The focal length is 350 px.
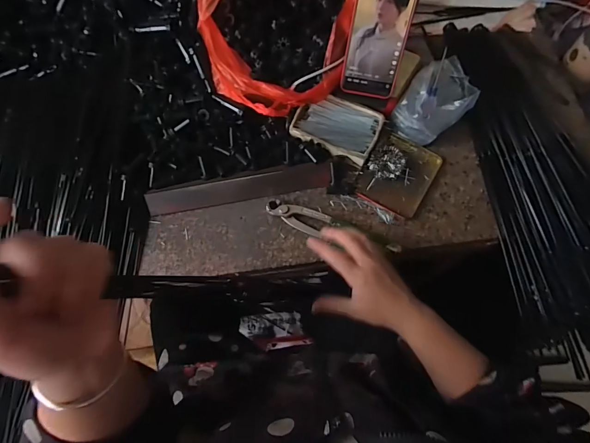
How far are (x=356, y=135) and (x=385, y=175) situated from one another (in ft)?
0.257

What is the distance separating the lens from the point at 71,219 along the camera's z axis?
495 mm

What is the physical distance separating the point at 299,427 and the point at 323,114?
1.417ft

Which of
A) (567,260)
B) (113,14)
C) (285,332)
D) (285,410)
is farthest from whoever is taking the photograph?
(285,332)

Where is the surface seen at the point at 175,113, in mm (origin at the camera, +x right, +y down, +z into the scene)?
(-184, -167, 543)

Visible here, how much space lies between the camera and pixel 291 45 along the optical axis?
0.542 m

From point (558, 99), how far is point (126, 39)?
2.338 feet

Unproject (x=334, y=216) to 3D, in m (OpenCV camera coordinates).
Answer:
(0.060, -0.008, 0.529)

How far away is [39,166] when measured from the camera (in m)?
0.505

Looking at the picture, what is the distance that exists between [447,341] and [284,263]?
23.3 centimetres

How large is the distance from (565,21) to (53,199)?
93.1 cm

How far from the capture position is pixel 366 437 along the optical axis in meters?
0.287

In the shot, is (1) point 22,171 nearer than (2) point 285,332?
Yes

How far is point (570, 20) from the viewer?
2.177 ft

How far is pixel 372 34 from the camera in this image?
1.572 ft

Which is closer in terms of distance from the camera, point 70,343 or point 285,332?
point 70,343

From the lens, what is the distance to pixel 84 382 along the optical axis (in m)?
0.235

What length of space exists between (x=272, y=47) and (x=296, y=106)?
94mm

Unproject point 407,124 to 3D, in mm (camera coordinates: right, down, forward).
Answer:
(173, -150, 543)

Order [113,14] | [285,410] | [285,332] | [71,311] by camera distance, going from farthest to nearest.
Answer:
[285,332]
[113,14]
[285,410]
[71,311]

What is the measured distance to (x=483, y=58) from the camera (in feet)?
1.945

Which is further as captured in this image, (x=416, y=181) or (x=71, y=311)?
(x=416, y=181)

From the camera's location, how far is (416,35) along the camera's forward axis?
24.80 inches
